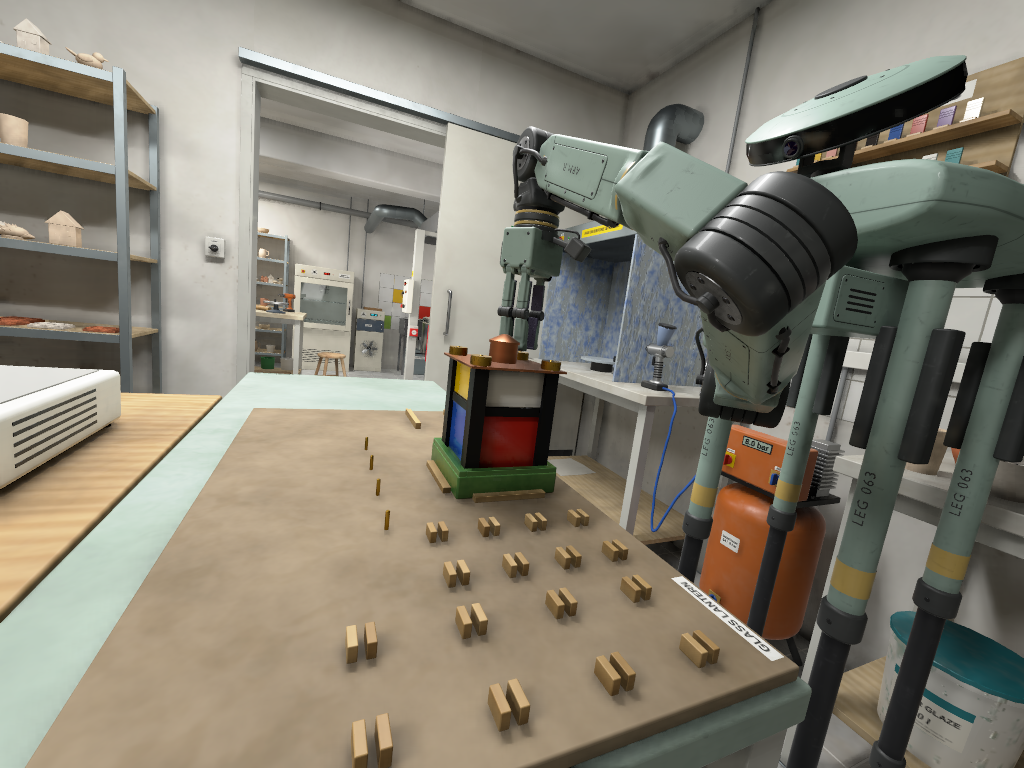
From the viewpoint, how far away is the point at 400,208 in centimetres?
511.1

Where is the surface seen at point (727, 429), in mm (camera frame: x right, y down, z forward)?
(413, 87, 809)

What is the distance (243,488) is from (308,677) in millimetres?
291

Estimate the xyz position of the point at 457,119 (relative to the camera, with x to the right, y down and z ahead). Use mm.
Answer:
(-301, -1462, 2334)

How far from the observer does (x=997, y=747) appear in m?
0.880

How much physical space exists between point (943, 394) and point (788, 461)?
1.424ft

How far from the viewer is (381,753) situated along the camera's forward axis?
0.203 meters

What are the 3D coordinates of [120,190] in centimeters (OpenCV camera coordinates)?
(-149.1, -73.7, 160.8)

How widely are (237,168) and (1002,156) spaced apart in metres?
2.881

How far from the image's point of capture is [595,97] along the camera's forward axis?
2.691 m

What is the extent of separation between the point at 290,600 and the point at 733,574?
5.105 ft

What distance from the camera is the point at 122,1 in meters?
1.779

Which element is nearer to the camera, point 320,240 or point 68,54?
point 68,54

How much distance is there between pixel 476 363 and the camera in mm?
495

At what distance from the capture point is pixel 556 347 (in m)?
2.626

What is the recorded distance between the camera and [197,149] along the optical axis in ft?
6.452

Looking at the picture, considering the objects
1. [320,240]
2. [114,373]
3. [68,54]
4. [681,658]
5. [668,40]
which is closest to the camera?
[681,658]

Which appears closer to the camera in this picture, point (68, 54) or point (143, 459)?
point (143, 459)

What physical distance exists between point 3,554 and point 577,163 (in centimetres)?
62.5

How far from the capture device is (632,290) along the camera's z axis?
73.49 inches

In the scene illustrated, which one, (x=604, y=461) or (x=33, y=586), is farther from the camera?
(x=604, y=461)

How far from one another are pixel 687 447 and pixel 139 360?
9.032 feet

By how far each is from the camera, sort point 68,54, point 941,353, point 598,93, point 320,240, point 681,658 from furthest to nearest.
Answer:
1. point 320,240
2. point 598,93
3. point 68,54
4. point 941,353
5. point 681,658
